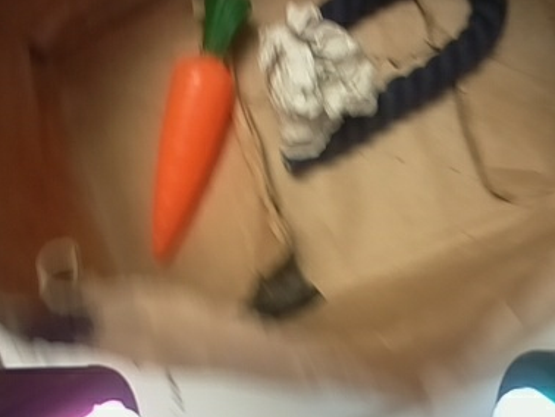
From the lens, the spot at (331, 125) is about 0.218 m away.
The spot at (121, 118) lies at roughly 0.251 m from the camera.
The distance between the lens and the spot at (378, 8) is 0.246 m.
